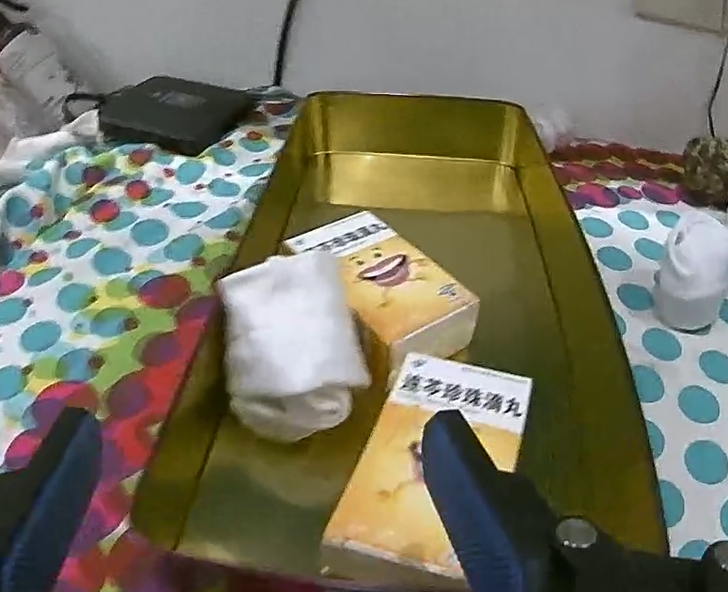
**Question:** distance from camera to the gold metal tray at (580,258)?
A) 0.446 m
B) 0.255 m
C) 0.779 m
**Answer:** B) 0.255 m

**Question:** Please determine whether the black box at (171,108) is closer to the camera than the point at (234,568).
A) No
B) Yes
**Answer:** A) No

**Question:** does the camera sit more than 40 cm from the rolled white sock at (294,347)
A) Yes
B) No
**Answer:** B) No

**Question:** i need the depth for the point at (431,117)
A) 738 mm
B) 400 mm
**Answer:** B) 400 mm

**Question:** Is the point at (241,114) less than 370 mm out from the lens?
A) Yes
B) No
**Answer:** B) No

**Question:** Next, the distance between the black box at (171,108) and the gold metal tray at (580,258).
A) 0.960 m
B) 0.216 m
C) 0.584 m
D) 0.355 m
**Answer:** D) 0.355 m

